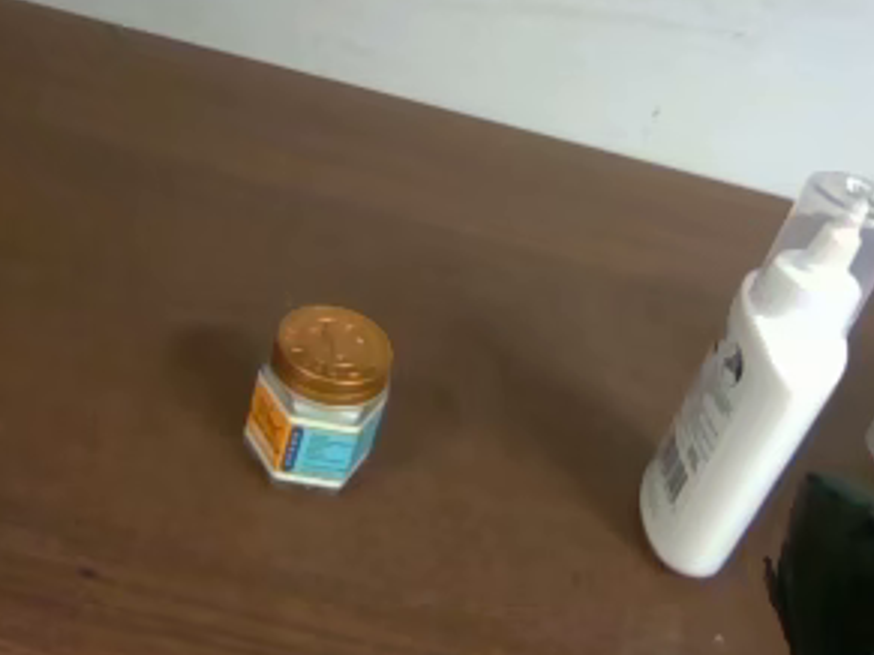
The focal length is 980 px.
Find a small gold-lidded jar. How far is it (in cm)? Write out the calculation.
Location: (319, 398)
Opposite edges: (298, 483), (342, 308)
Size in pixels = √((342 − 298)² + (483 − 308)²) = 180 px
True size ≈ 5.9 cm
Depth = focal length × true size / size in pixels = 980 × 5.9 / 180 = 32.1 cm
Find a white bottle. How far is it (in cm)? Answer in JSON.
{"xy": [773, 368], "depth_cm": 28.1}
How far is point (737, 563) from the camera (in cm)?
33.5
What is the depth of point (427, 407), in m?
0.374
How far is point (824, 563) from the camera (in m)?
0.088
